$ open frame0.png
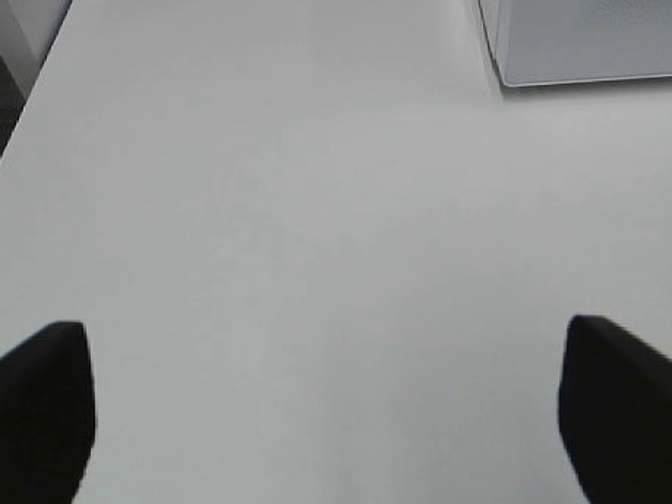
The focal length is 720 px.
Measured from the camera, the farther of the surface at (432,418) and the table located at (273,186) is the table located at (273,186).
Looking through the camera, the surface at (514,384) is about 37.9 cm away.
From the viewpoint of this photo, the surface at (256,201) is 47.2 cm away.
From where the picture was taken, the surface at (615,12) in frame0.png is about 43.1 cm away.
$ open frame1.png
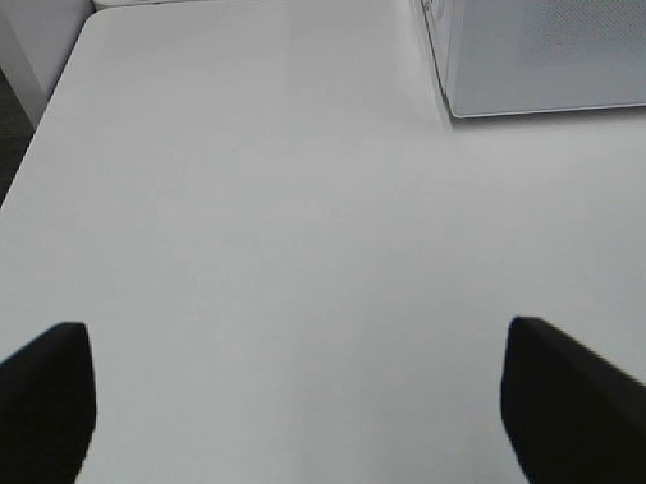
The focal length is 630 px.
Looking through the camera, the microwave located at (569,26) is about 42.7 cm away.
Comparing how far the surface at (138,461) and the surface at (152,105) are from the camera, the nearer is the surface at (138,461).
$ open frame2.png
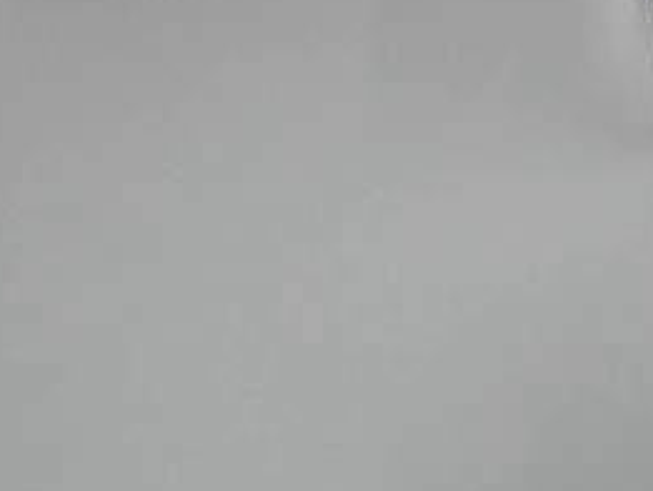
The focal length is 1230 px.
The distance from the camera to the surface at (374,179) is 52.3 cm.
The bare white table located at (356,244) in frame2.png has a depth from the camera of 49.8 cm.
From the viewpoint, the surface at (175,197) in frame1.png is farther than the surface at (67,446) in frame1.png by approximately 38.2 cm.
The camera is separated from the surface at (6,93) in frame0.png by 158.7 cm.
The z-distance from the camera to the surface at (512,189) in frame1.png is 46.5 cm.
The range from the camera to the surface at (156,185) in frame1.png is 50.0 cm.
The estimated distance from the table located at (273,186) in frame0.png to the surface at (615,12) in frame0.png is 23.9 cm.
